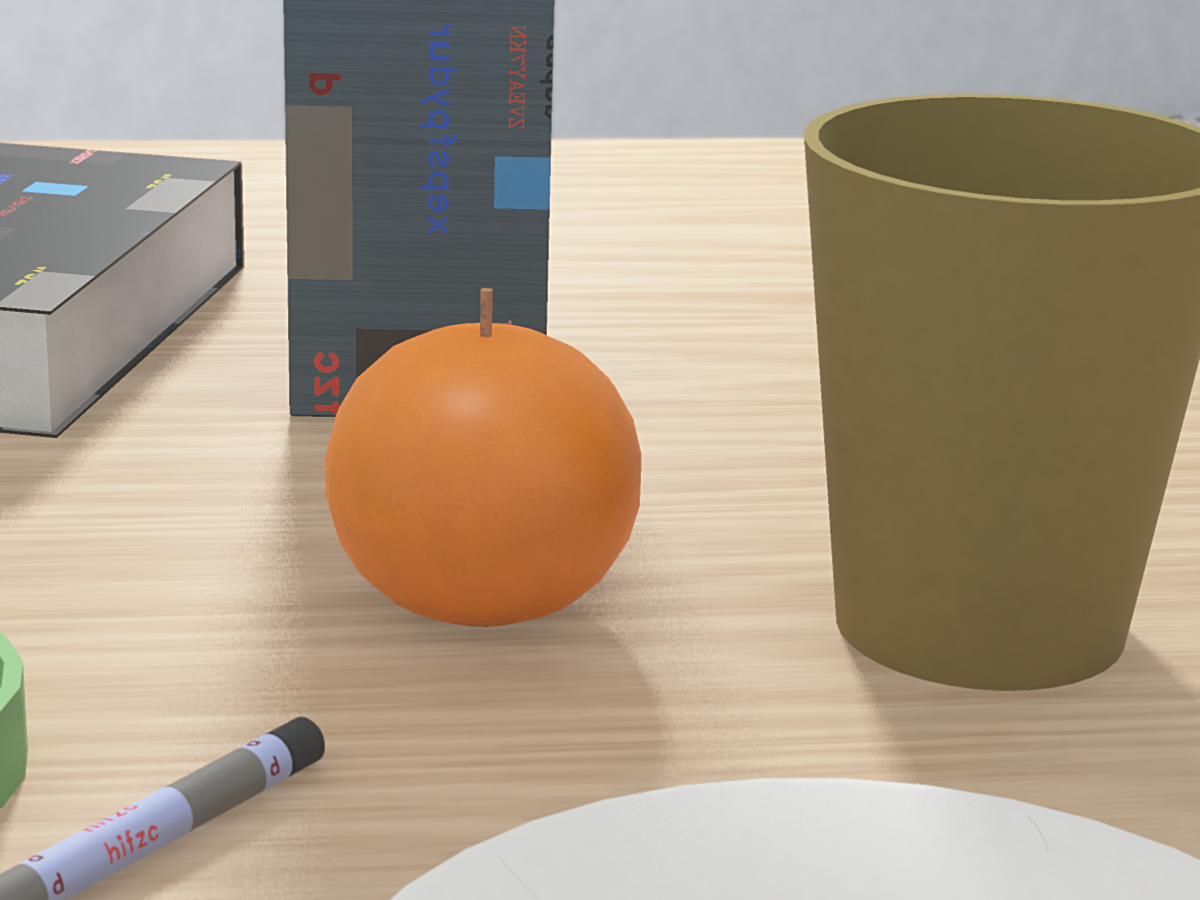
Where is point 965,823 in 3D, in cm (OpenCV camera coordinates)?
(6.3, 6.5, 43.7)

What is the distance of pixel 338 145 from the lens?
2.091ft

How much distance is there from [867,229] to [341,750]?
5.69 inches

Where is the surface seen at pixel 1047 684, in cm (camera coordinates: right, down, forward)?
(9.3, 4.9, 52.7)

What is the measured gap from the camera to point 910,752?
0.499 meters

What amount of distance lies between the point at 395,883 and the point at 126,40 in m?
3.036

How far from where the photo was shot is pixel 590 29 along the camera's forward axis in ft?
12.502

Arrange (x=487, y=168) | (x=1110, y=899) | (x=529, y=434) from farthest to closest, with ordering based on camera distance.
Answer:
1. (x=487, y=168)
2. (x=529, y=434)
3. (x=1110, y=899)

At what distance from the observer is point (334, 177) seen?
64.0 cm

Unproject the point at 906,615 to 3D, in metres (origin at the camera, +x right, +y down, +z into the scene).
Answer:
(0.064, 0.034, 0.525)

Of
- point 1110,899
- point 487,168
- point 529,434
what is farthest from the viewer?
point 487,168

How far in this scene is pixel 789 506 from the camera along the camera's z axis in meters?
0.616

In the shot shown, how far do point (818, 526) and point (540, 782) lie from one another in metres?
0.145

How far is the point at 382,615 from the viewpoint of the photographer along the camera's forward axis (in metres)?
0.551

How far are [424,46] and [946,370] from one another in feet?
0.635

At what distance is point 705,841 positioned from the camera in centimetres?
43.3

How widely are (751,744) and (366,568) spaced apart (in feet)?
0.300

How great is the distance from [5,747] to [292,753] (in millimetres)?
53

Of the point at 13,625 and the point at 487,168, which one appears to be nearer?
the point at 13,625

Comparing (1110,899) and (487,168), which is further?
(487,168)

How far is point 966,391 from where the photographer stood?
1.624 feet

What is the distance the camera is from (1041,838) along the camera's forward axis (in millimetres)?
433

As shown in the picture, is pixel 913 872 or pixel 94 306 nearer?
pixel 913 872
